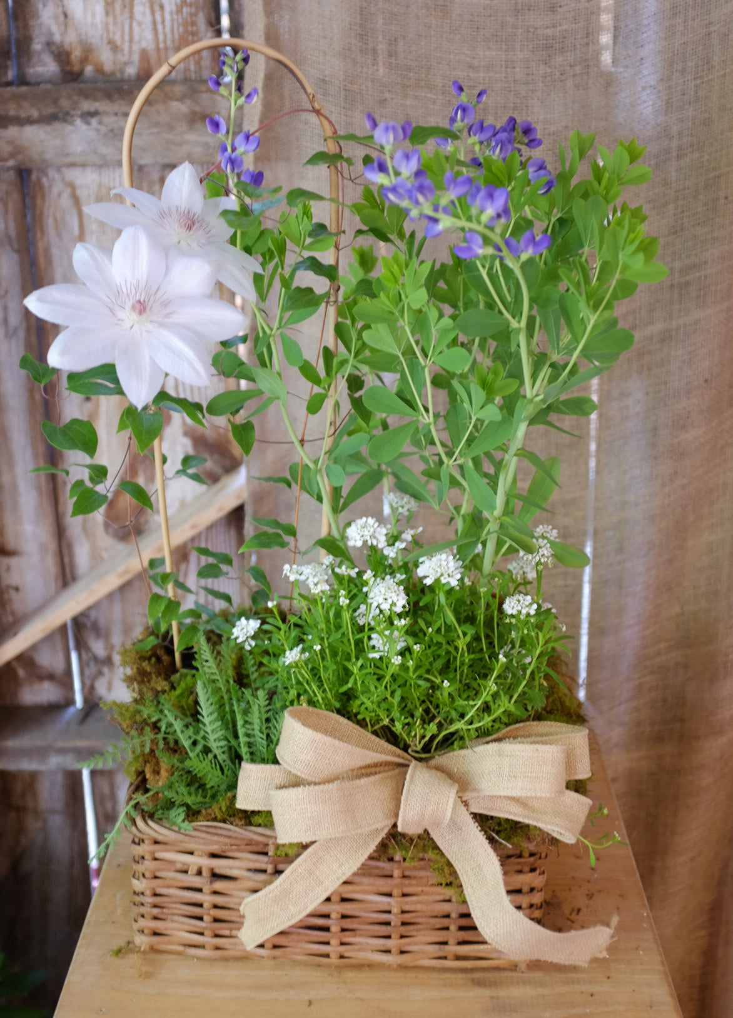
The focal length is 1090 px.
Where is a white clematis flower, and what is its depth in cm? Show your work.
Pixel: (137, 314)
Endpoints: (25, 299), (242, 328)
Size in the image = sqrt((242 - 25)**2 + (328 - 299)**2) = 219 px
Real size ~ 14.9 cm
Distance from the camera = focal length * real size / size in the image = 1090 * 14.9 / 219 = 74.2 cm
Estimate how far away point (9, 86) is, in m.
1.159
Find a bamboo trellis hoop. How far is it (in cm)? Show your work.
Pixel: (331, 222)
Endpoints: (179, 665), (245, 39)
Size in the image = sqrt((245 - 179)**2 + (665 - 39)**2) = 629 px
Real size ~ 47.9 cm
Distance from the camera = focal length * real size / size in the image = 1090 * 47.9 / 629 = 83.0 cm
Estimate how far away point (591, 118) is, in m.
1.082
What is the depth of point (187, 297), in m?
0.750
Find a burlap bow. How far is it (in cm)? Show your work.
Pixel: (420, 798)
Endpoints: (236, 804), (579, 828)
Size in the image = sqrt((579 - 236)**2 + (828 - 804)**2) = 344 px
Real size ~ 25.2 cm
Distance from the camera = focal length * real size / size in the image = 1090 * 25.2 / 344 = 79.8 cm
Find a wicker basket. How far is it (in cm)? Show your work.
Pixel: (334, 930)
Endpoints: (132, 883), (536, 920)
Size in the image = sqrt((536 - 132)**2 + (920 - 883)**2) = 406 px
Real size ~ 31.1 cm
Distance from the camera = focal length * real size / size in the image = 1090 * 31.1 / 406 = 83.5 cm
